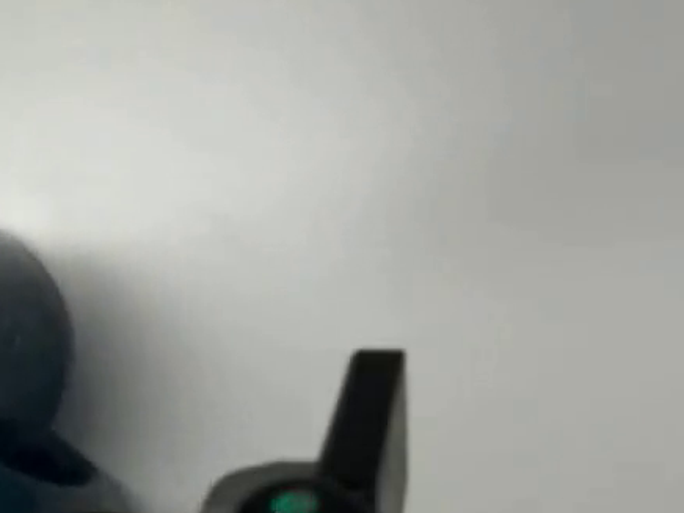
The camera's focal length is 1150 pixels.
Give me the depth of the surface at x=458, y=221. Report lengths in millimeters.

389

distance from camera to the mug at x=13, y=323, in millimeters?

356

In this image, which is closer: the surface at x=383, y=469 or the surface at x=234, y=94?

surface at x=383, y=469

Length of the straight line joining the surface at x=542, y=281 and the surface at x=444, y=77, in millimeters?

78

How far is the surface at x=542, y=281 from me, looking through this camera, in millimeters?

383

Give the depth of the surface at x=444, y=77 relative to the camera. Report lengths in millimeters.

396

Please tell me the depth of the surface at x=71, y=399 as seen from the camera. Report lengths in millimeters.

398

